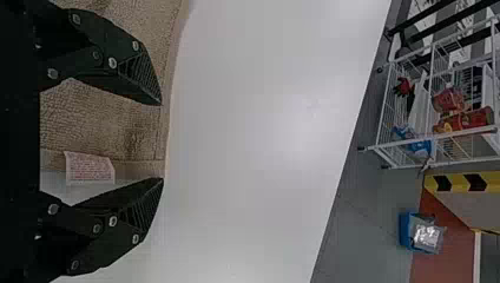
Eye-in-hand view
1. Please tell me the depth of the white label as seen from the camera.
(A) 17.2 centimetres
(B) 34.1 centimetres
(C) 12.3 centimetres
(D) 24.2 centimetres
A
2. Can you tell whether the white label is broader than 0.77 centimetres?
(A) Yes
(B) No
A
